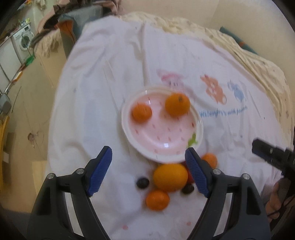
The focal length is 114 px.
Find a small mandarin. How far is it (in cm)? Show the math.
Position in the image: (141, 112)
Edge pixels: (130, 113), (152, 114)
Size in the image = √((152 - 130)² + (114 - 113)²) = 22 px
Physical size ≈ 4.7 cm
Distance from the camera = focal length × physical size / size in the image = 114 × 4.7 / 22 = 24.4 cm
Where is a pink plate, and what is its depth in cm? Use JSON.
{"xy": [165, 140], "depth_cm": 25.4}
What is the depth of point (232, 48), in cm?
64.5
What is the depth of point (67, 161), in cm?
16.6
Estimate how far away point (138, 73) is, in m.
0.325
